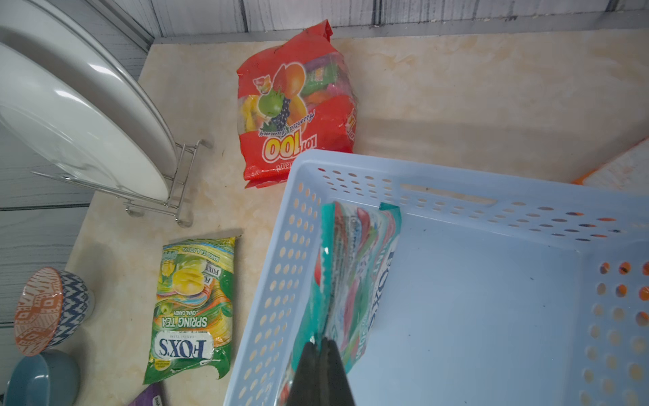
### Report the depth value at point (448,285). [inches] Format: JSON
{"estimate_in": 8.4}

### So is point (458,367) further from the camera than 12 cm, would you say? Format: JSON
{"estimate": true}

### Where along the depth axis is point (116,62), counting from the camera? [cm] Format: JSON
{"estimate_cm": 19.6}

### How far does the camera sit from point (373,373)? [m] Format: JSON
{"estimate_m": 0.222}

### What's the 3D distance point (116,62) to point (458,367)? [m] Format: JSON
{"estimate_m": 0.387}

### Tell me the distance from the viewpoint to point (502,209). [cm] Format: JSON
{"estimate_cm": 17.0}

